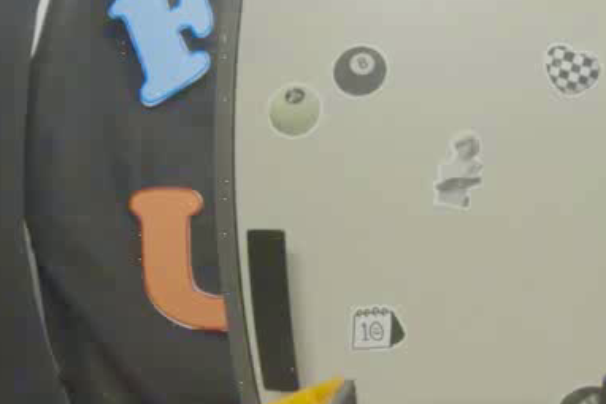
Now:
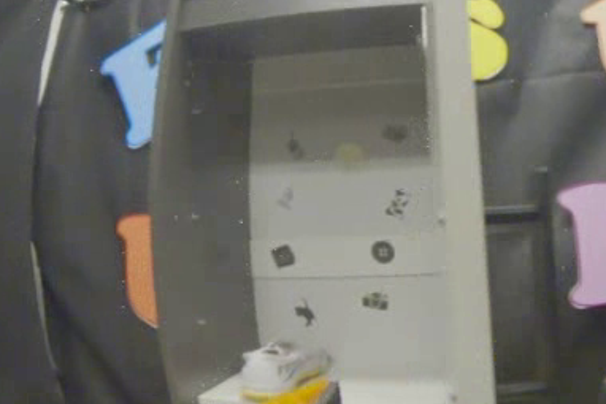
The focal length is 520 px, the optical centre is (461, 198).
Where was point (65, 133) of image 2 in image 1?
[64, 91]
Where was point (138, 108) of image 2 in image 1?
[155, 58]
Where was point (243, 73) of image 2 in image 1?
hidden
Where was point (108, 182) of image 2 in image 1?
[117, 148]
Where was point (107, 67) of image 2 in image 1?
[116, 10]
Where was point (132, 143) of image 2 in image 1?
[147, 100]
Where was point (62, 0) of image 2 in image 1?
out of view
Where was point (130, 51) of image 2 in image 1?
out of view
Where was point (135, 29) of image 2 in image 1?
out of view
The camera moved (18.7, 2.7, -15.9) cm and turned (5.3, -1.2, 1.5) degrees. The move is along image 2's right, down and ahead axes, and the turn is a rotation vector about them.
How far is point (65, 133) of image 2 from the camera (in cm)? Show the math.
In image 1: (64, 91)
Lens distortion: too large to triangulate
Depth by eye ≈ 102.4 cm
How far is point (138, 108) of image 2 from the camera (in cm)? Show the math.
In image 1: (155, 58)
Lens distortion: too large to triangulate
Depth by eye ≈ 107.6 cm
